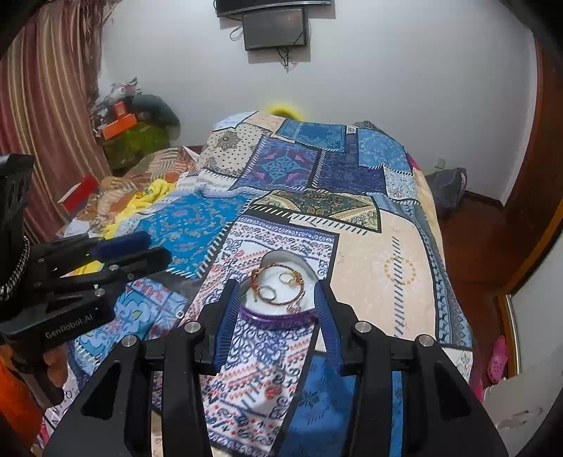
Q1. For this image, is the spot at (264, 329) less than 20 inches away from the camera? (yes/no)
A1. yes

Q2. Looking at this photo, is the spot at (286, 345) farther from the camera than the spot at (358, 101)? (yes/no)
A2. no

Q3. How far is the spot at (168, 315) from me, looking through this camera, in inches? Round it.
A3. 10 inches

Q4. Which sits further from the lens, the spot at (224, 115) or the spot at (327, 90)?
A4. the spot at (224, 115)

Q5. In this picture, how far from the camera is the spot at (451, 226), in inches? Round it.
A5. 44 inches

